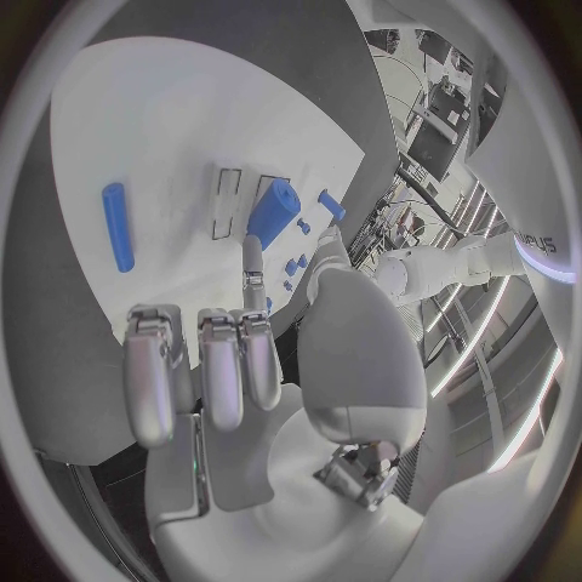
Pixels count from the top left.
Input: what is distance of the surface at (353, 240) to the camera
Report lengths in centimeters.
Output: 67.4 centimeters
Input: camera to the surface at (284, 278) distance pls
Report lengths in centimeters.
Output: 35.3 centimeters
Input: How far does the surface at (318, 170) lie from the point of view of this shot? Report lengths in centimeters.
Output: 19.4 centimeters
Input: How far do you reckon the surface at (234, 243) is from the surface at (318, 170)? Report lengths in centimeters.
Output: 13.4 centimeters
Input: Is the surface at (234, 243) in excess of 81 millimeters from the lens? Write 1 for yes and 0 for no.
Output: 1
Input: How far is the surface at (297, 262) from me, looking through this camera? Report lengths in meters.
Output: 0.341 meters
